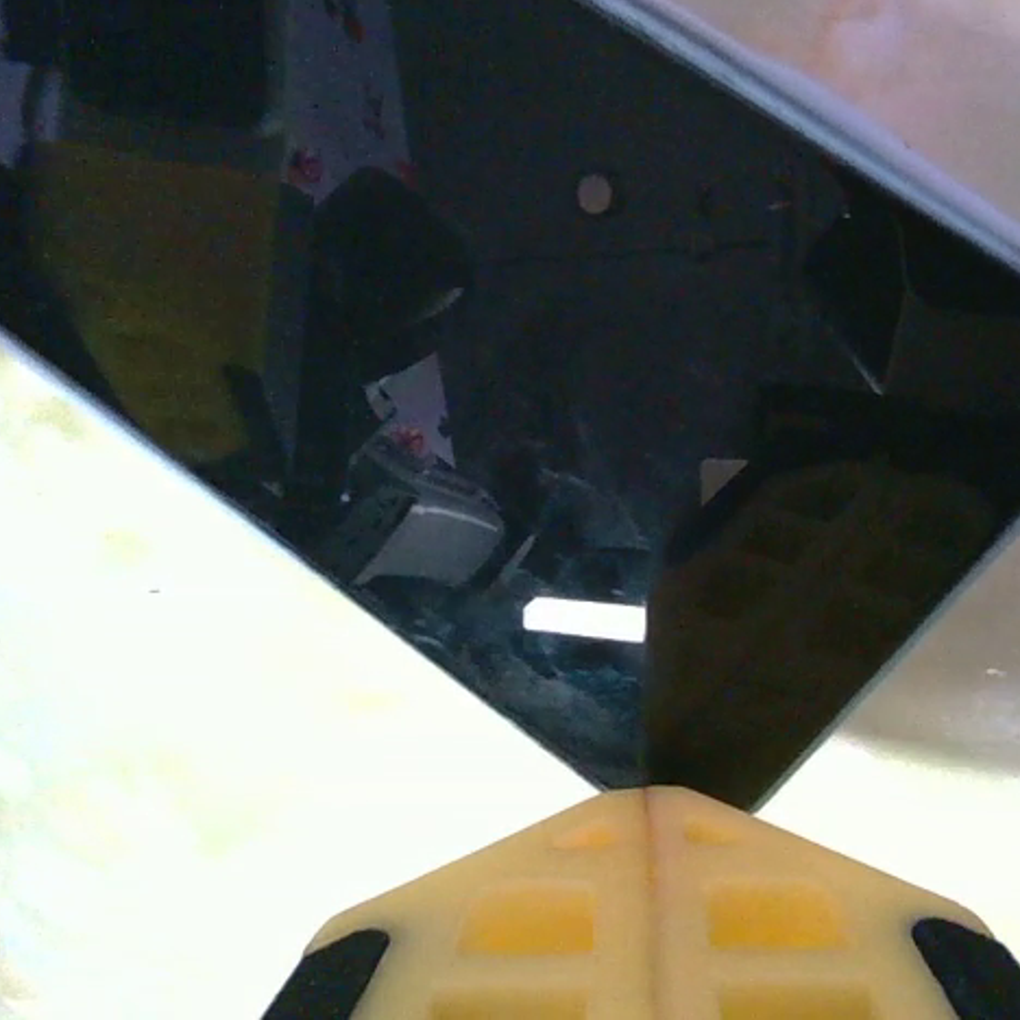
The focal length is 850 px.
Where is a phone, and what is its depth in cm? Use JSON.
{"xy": [707, 389], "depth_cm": 8.8}
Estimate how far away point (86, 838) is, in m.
0.17
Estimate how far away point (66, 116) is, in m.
0.10
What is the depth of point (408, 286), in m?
0.09
